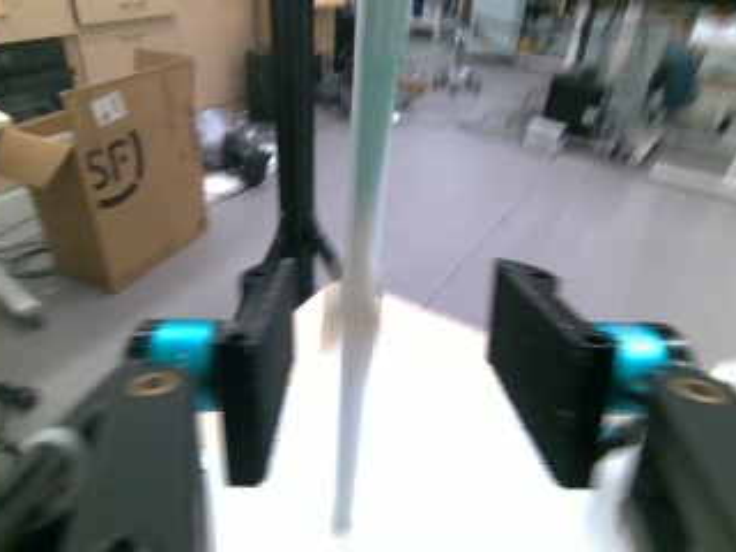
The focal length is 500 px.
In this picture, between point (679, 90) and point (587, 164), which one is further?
point (679, 90)

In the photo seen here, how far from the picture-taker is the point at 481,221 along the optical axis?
2.249m

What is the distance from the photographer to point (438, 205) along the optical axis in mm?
2359

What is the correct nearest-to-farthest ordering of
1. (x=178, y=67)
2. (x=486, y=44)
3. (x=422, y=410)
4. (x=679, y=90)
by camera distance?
(x=422, y=410) → (x=178, y=67) → (x=679, y=90) → (x=486, y=44)

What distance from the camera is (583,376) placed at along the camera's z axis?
0.256 feet

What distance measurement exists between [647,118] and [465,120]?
117.7 centimetres

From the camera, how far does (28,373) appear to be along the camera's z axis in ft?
4.366

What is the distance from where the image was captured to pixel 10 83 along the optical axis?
207.2 cm

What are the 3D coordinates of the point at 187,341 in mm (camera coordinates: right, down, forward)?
(-29, 11, 80)

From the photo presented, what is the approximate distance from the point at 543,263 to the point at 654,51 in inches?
74.72

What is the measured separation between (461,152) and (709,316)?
1594 mm

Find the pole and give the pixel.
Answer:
(364, 231)

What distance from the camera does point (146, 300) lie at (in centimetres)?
163.8

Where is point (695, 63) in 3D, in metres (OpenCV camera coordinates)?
(2.033, -1.322, 3.172)

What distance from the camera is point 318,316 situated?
0.644 metres

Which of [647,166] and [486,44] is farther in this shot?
[486,44]

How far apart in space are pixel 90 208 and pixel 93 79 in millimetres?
1236

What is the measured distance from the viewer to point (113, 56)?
2378mm
